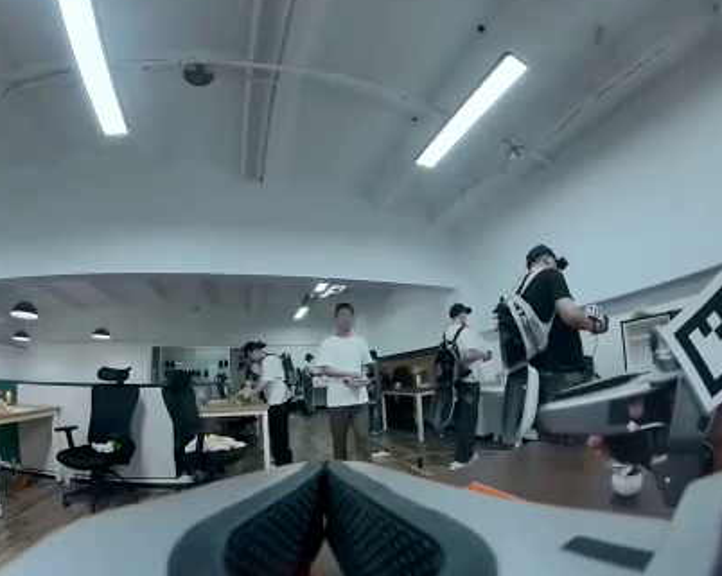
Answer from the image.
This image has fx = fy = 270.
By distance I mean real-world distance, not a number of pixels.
1. Distance of pixel (352, 135) relative to pixel (257, 205)?
1.30 meters
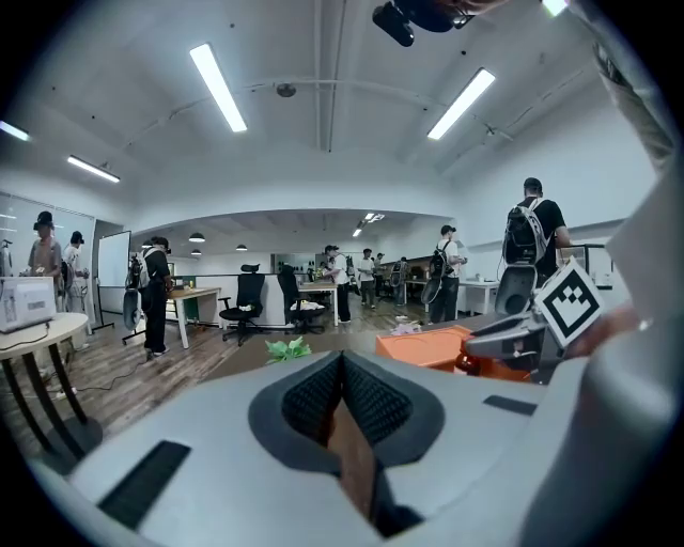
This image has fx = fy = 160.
2. Distance of pixel (294, 147) relative to pixel (459, 163)?
3.26 meters
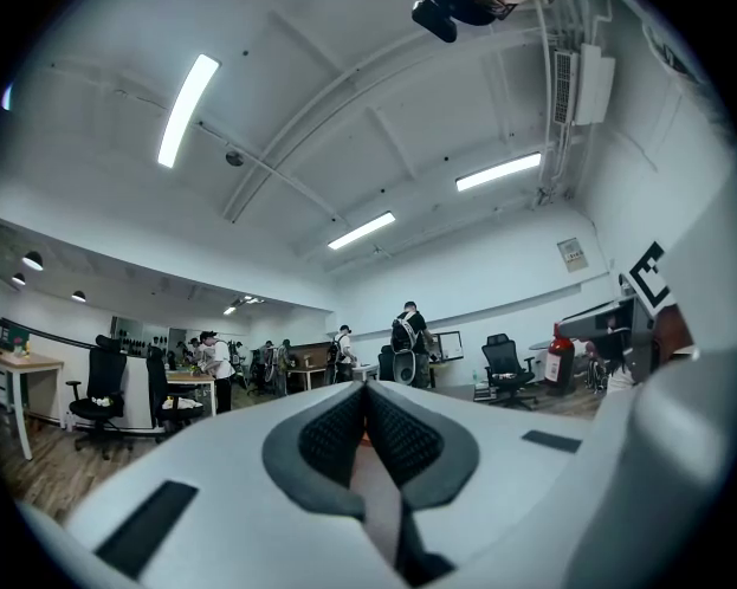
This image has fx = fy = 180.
3. Distance of pixel (425, 278) relative to pixel (419, 195)?
1.57 meters
